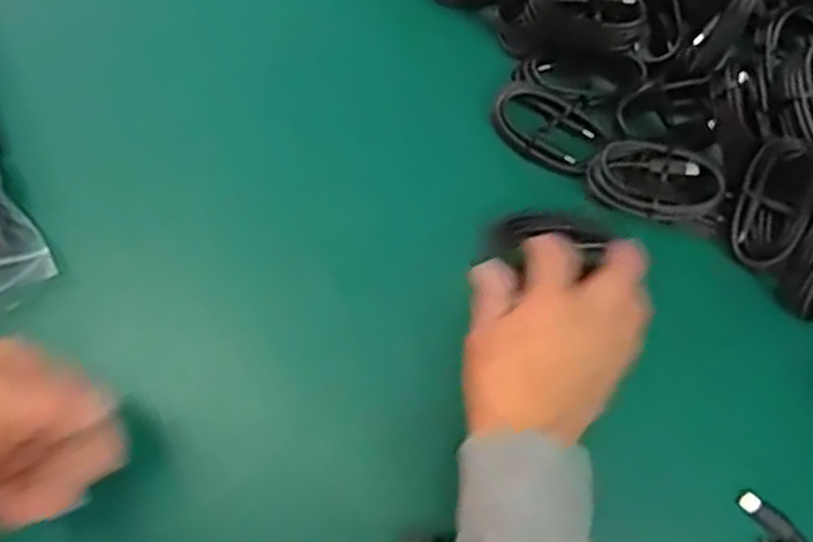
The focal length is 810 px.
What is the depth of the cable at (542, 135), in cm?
48.1
